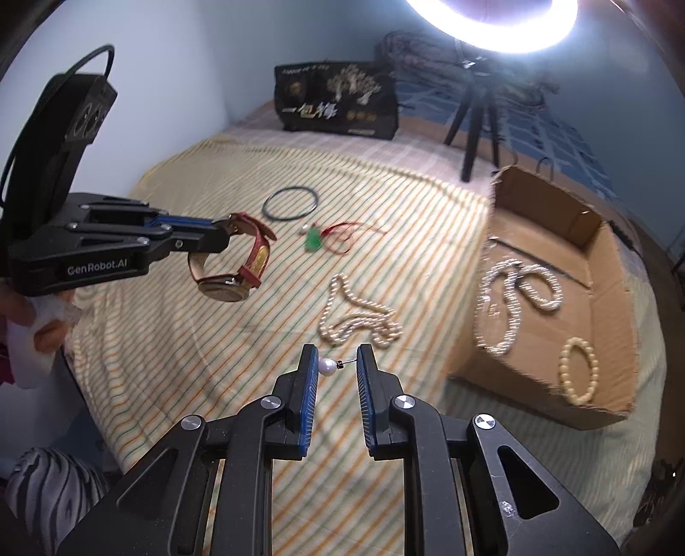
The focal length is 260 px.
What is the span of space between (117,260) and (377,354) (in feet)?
0.603

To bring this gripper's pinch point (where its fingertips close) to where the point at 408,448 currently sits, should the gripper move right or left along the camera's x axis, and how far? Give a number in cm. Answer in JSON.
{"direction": "right", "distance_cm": 2.0}

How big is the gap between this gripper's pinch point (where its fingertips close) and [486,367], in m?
0.089

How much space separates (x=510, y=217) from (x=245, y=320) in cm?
32.7

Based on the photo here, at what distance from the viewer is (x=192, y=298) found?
24.1 centimetres

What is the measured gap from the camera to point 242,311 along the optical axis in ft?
0.748

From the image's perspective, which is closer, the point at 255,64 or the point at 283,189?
the point at 283,189

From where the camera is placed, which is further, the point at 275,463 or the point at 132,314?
the point at 132,314

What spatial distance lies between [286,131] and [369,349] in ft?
1.661

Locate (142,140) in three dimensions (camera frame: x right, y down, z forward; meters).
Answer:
(-0.397, -0.294, 0.368)

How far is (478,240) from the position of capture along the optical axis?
0.260 meters

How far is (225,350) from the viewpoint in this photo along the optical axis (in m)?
0.207

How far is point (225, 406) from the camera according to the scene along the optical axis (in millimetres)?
178

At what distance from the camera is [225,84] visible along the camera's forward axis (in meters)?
0.454

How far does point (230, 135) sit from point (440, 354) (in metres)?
0.585

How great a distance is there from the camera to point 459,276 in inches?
9.15

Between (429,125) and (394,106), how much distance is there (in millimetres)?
141

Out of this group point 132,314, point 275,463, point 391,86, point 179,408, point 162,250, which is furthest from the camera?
point 391,86

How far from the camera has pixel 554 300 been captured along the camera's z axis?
0.647 ft

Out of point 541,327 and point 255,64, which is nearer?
point 541,327

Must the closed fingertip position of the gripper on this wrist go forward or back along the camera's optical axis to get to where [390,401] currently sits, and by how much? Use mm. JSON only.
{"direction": "back", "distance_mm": 49}

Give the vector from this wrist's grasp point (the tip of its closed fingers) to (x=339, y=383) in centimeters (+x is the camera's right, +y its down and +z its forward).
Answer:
(0.1, 3.7, 5.7)

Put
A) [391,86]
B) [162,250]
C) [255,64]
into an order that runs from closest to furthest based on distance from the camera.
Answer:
[162,250] < [391,86] < [255,64]

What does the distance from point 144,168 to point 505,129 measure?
92.5cm

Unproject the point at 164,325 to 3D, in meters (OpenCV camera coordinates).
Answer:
(-0.175, 0.042, 0.224)

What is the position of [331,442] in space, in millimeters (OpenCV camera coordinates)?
(-4, 110, 161)

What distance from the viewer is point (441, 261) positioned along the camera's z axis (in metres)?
0.245
